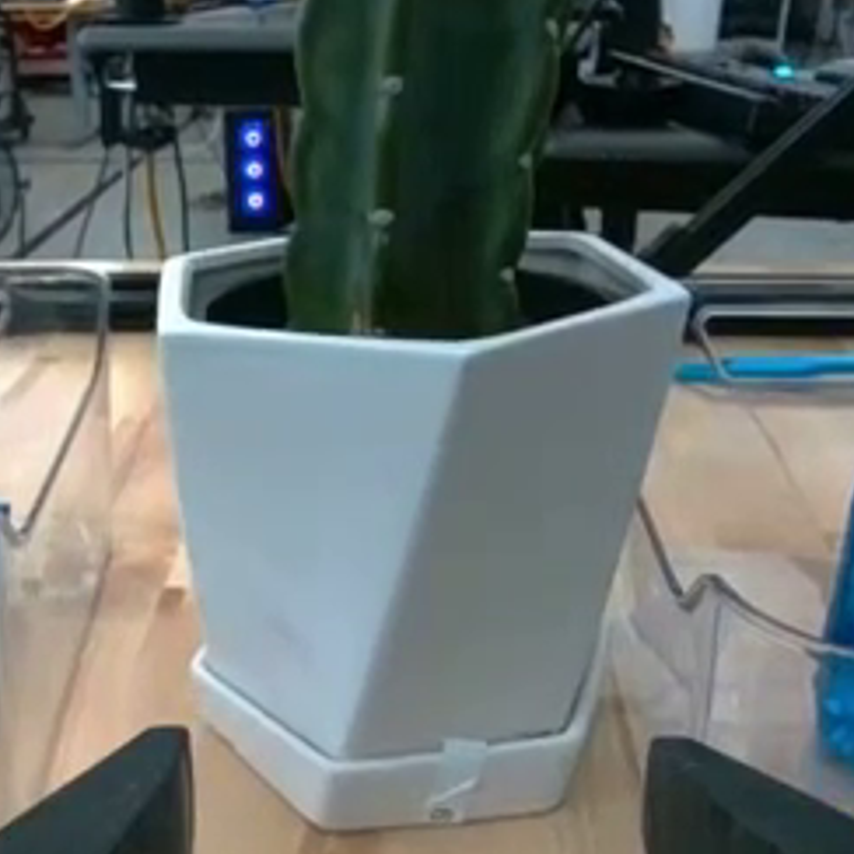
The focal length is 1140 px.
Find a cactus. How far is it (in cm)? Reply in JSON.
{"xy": [432, 15], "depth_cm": 24.0}
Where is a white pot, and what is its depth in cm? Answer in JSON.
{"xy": [407, 470], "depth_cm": 26.4}
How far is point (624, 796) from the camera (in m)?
0.34
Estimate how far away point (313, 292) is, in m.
0.28
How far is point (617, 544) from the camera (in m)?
0.30
